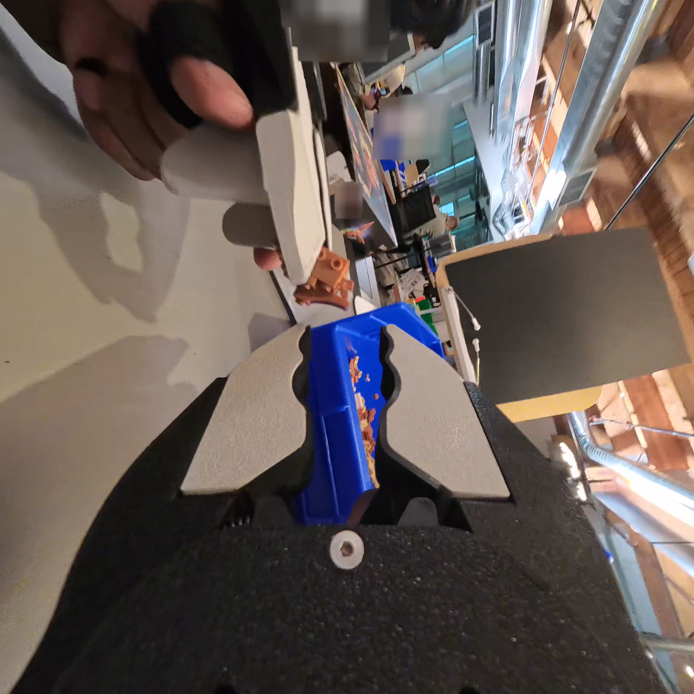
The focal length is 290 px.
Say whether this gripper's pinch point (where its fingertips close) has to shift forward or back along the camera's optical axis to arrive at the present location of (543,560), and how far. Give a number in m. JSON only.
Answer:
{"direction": "back", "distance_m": 0.091}

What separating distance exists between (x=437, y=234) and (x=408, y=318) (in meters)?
4.093

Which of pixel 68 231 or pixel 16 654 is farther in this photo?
pixel 68 231

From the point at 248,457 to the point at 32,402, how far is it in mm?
113

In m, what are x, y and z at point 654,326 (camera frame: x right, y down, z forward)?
(0.594, -0.039, 0.563)

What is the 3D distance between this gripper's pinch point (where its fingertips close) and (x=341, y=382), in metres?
0.077

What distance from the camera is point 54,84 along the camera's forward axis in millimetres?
151

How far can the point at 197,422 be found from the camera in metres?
0.078

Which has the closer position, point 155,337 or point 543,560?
point 543,560

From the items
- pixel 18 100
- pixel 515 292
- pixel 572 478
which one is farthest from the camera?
pixel 572 478

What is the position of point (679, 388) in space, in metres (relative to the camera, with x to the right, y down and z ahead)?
(3.845, 0.482, 3.364)

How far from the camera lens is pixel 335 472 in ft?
0.686

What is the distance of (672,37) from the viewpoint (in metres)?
2.743

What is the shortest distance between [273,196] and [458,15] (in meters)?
0.135

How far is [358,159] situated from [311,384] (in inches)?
16.52

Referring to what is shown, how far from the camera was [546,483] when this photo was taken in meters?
0.065

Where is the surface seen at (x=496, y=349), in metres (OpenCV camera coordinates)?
(0.282, 0.005, 0.551)

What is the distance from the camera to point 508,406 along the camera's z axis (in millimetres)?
539

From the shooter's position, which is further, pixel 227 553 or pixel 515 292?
pixel 515 292

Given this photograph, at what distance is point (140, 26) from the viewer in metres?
0.111

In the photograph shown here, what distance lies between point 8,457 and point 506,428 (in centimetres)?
17.1

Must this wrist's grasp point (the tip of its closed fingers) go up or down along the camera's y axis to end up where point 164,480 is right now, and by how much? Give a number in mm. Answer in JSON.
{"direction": "down", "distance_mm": 38}

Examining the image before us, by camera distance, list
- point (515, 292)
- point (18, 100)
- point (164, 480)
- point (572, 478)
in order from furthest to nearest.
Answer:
point (572, 478), point (515, 292), point (18, 100), point (164, 480)

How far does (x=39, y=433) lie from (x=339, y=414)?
0.497 ft

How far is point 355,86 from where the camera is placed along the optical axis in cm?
183.0

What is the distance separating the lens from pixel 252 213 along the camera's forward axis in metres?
0.155

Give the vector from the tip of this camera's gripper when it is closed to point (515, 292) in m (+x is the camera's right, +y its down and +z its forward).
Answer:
(0.324, -0.096, 0.414)
